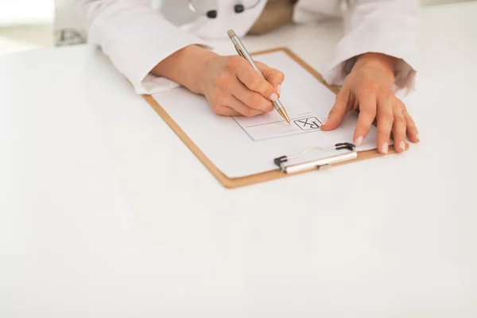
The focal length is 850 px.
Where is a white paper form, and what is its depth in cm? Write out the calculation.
Position in the image: (265, 150)
Edge pixels: (182, 128), (373, 126)
Span in the image = sqrt((373 - 182)^2 + (128 - 126)^2) = 191 px
Real span ≈ 23.4 cm
Distance = focal length * real span / span in the image = 850 * 23.4 / 191 = 104.1 cm
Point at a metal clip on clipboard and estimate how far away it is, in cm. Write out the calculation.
Position in the image: (317, 161)
Edge pixels: (278, 166), (355, 151)
Span in the image = sqrt((355 - 278)^2 + (166 - 151)^2) = 78 px
Real span ≈ 9.0 cm
Distance = focal length * real span / span in the image = 850 * 9.0 / 78 = 98.1 cm
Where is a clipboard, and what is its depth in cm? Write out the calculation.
Position in the image: (281, 160)
Edge pixels: (176, 133), (407, 148)
Span in the image = sqrt((407 - 176)^2 + (148 - 133)^2) = 231 px
Real span ≈ 26.5 cm
Distance = focal length * real span / span in the image = 850 * 26.5 / 231 = 97.5 cm
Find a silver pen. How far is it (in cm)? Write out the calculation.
Position in the image: (250, 60)
Edge pixels: (229, 30), (289, 122)
Span in the image = sqrt((289 - 229)^2 + (122 - 30)^2) = 110 px
Real span ≈ 13.9 cm
Distance = focal length * real span / span in the image = 850 * 13.9 / 110 = 107.4 cm
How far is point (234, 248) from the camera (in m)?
0.87
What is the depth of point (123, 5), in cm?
121.8
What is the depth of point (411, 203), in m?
0.93
